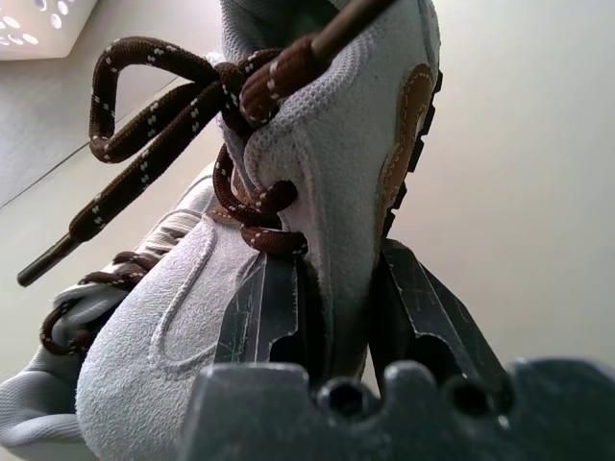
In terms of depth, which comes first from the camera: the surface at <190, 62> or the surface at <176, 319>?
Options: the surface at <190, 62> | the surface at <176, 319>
the surface at <190, 62>
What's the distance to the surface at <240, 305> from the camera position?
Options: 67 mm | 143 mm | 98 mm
67 mm
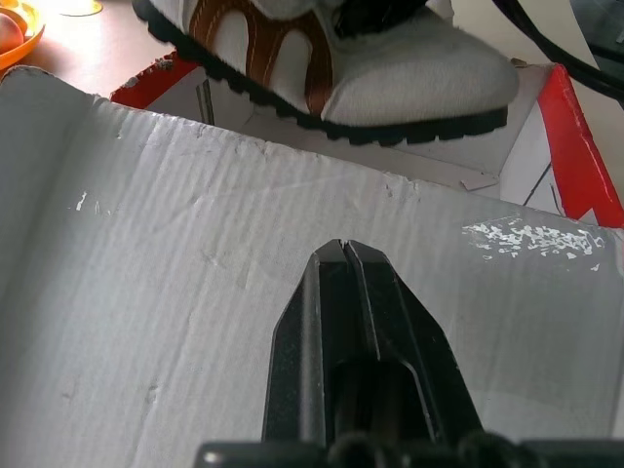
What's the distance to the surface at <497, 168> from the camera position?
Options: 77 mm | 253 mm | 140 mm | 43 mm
253 mm
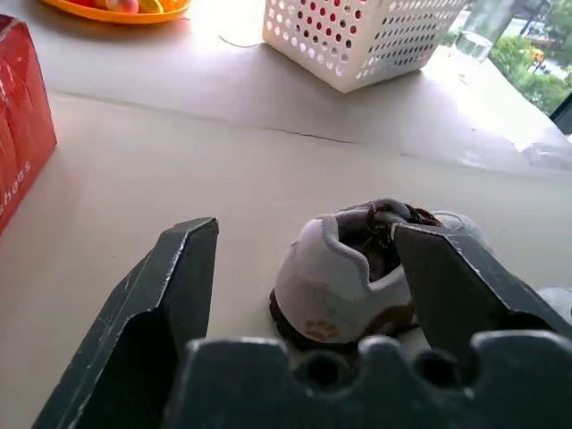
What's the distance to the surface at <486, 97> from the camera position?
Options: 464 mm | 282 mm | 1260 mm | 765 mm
464 mm
